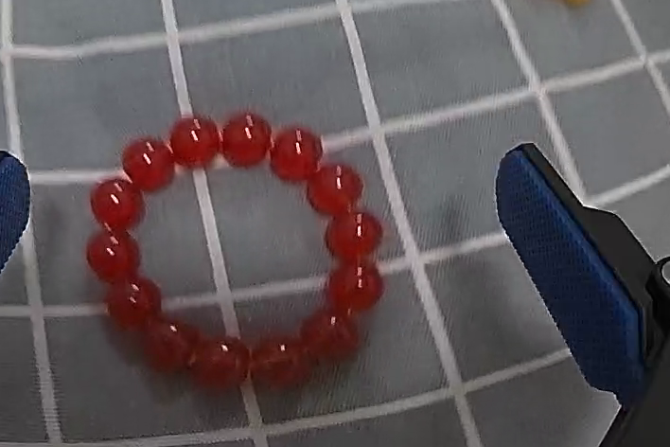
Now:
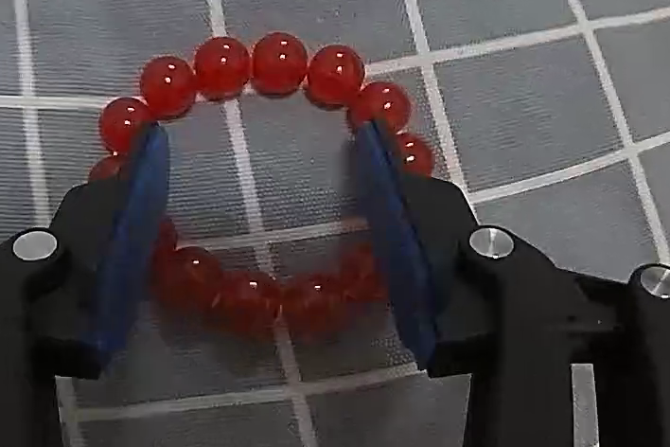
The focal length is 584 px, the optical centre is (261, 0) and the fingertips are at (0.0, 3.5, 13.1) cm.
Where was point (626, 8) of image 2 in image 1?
[583, 66]
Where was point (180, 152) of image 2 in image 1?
[158, 220]
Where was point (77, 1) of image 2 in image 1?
[60, 88]
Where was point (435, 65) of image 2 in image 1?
[387, 136]
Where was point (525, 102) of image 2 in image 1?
[475, 167]
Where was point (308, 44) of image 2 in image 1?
[272, 120]
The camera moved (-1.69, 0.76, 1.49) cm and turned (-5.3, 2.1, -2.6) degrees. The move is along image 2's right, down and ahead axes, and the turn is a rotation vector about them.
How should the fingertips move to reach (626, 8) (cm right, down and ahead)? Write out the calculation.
Match in image 1: (583, 66)
Lens distortion: too large to triangulate
Depth ~ 15.3 cm
Right of the camera ~ 11.2 cm
Down from the camera ~ 0.3 cm
From the fingertips = (right, down, depth) - fingertips = (11.2, 0.3, 15.3) - (0.0, 3.5, 13.1) = (11.2, -3.2, 2.2) cm
Would closing now pinch that exact spot? no
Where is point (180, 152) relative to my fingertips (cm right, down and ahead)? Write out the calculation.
Match in image 1: (158, 220)
Lens distortion: too large to triangulate
Depth ~ 12.8 cm
Right of the camera = (x - centre x) * depth / focal length = (180 - 261) * 12.8 / 584 = -1.8 cm
Down from the camera = (y - centre y) * depth / focal length = (152 - 0) * 12.8 / 584 = 3.3 cm
From the fingertips = (right, down, depth) - fingertips = (-1.8, 3.3, 12.8) - (0.0, 3.5, 13.1) = (-1.8, -0.2, -0.3) cm
Would closing now pinch that exact spot? yes
